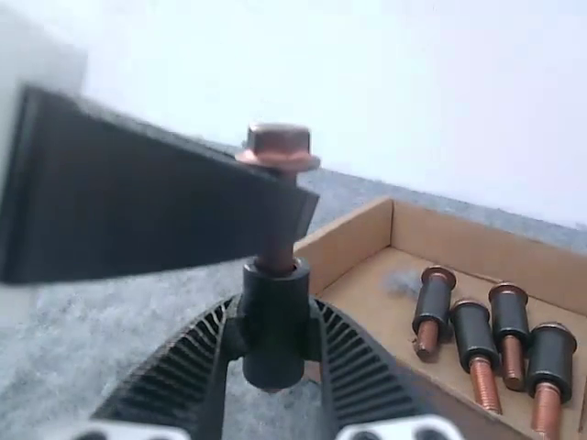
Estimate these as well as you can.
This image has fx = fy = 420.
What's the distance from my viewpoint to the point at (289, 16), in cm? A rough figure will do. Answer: Approx. 45 cm
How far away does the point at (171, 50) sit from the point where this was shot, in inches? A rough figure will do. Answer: Approx. 22 in
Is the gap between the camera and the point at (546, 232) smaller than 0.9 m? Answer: Yep
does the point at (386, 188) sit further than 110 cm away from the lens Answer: Nope
